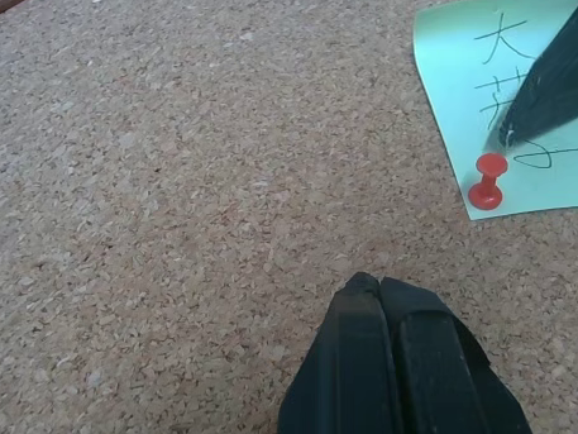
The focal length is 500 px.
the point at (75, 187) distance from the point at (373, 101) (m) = 0.08
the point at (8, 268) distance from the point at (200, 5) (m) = 0.11
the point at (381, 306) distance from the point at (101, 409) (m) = 0.06
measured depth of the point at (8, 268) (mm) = 117
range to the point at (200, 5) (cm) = 18
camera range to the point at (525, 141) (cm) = 13
